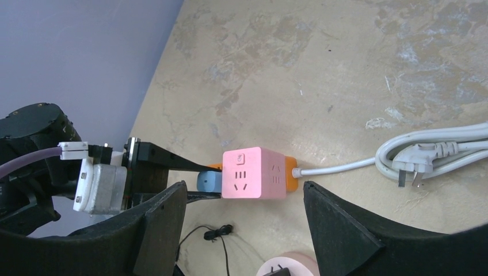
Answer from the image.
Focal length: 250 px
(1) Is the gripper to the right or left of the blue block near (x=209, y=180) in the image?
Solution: Right.
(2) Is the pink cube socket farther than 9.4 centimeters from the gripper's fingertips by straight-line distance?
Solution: Yes.
